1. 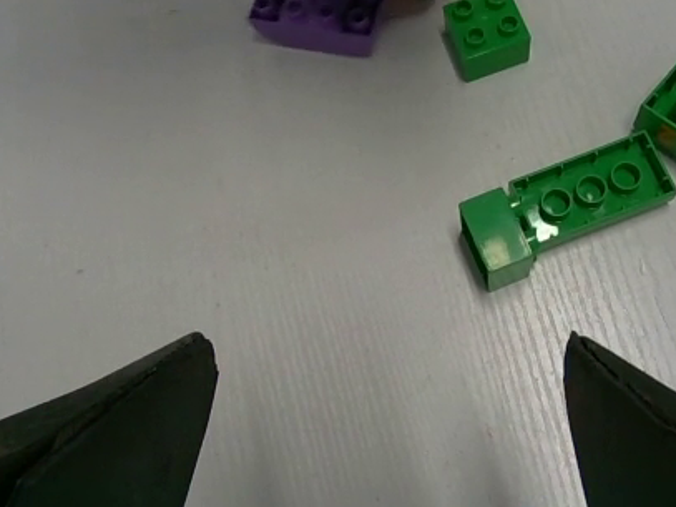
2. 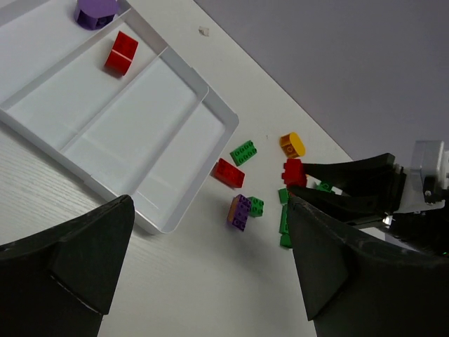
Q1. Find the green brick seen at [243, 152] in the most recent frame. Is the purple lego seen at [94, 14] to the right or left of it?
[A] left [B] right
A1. [A]

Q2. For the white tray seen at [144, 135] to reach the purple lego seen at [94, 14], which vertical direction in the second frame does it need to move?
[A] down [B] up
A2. [B]

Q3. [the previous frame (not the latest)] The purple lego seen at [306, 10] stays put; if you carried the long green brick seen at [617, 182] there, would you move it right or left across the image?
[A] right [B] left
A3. [B]

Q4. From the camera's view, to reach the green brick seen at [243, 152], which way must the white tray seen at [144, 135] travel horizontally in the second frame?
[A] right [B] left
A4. [A]

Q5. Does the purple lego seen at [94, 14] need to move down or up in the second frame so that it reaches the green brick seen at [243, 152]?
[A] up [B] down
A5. [B]

